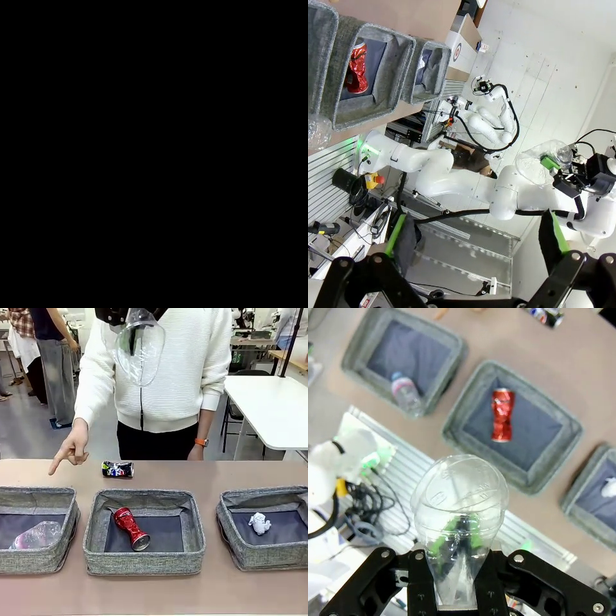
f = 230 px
how far away is point (530, 356) from the camera in this shot
Answer in cm. 53 cm
I want to know how far point (425, 376) is from the camera. Answer in cm. 58 cm
What is the true 3D distance from point (378, 526) to point (318, 418), in cm? 136 cm
Estimate depth: point (318, 418). Answer in cm. 173 cm
What is the depth value of point (561, 472), in cm? 59 cm
Out of point (602, 471) and point (378, 526), which one is the farther away? point (378, 526)
More than 200 cm between the camera and point (393, 541)? Answer yes or no. no
